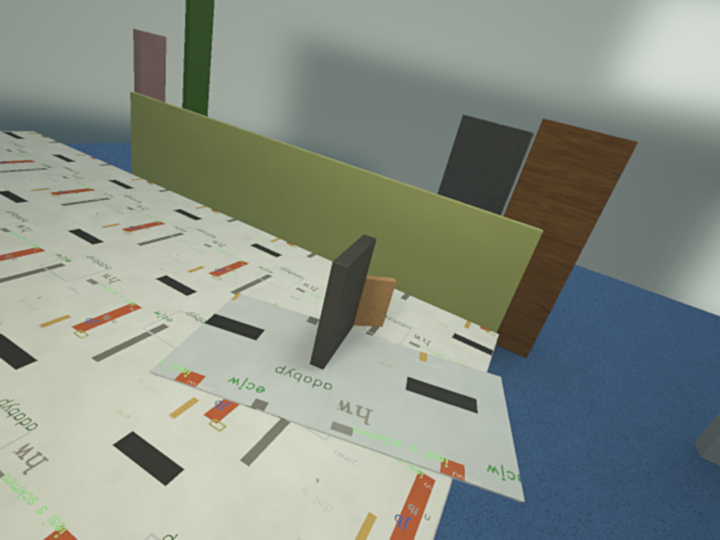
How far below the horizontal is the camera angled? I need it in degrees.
25°

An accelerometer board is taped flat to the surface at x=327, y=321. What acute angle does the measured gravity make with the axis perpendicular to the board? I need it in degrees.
90°

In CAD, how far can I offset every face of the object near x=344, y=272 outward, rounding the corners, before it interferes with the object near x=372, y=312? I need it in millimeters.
5 millimeters

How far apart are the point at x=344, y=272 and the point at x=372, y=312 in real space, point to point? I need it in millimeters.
202 millimeters

